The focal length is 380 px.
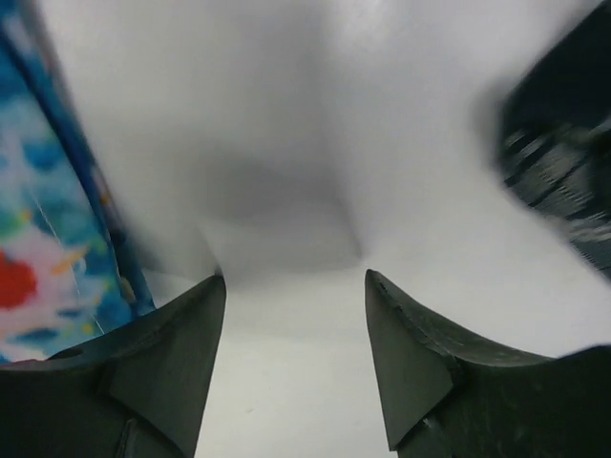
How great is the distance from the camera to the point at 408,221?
0.493 feet

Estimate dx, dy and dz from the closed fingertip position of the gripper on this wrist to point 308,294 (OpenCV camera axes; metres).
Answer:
(0.006, 0.008, 0.019)

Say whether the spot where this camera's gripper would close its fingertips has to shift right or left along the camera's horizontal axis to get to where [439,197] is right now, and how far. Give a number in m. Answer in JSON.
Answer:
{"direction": "right", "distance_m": 0.056}

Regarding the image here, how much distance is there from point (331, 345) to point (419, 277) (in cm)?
6.0

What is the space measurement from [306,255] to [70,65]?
0.319 feet

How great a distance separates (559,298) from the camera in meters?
0.214

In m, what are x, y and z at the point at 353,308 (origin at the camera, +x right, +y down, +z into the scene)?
(0.022, 0.037, 0.182)

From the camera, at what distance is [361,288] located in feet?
0.564

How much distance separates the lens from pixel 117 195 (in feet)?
0.384

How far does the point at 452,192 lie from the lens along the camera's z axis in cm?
14.5

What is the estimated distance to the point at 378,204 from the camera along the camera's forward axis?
0.142m

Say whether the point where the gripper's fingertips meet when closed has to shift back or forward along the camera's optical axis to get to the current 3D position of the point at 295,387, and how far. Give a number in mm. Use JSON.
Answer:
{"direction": "forward", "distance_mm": 74}

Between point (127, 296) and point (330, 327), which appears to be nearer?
point (127, 296)

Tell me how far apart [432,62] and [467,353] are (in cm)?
8.3

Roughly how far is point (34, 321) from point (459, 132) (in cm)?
16.0

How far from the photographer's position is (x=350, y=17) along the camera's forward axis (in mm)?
98

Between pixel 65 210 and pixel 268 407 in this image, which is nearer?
pixel 65 210

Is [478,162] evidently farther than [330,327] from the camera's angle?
No

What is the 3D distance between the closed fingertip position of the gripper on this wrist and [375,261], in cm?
3.7

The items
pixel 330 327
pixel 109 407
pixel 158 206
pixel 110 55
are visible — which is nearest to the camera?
pixel 109 407

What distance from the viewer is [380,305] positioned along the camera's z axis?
0.384 feet

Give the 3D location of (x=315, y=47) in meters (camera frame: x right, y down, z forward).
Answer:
(0.002, -0.050, 0.101)

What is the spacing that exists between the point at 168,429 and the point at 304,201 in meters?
0.080

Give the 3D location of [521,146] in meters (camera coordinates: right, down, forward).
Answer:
(0.067, -0.027, 0.117)

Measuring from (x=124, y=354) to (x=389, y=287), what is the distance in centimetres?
7.9

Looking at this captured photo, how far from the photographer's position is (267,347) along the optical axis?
0.189 meters

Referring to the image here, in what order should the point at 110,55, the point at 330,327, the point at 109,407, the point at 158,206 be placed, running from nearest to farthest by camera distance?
the point at 109,407
the point at 110,55
the point at 158,206
the point at 330,327
